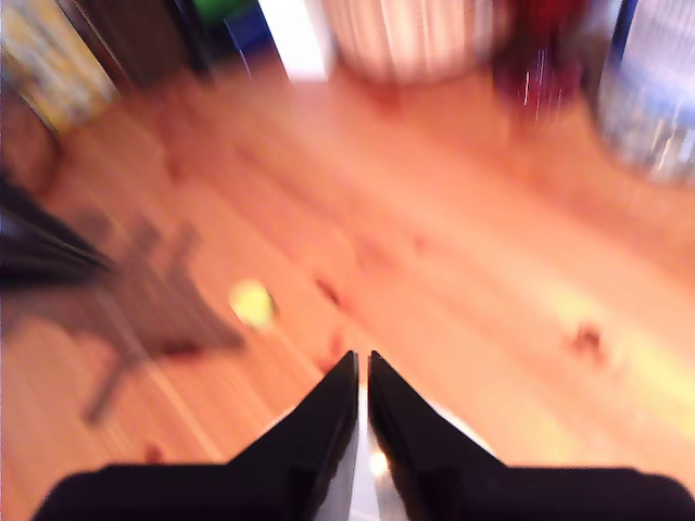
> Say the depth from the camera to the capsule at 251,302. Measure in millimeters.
Around 429 millimeters
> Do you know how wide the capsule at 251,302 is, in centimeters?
Around 3.3 centimeters
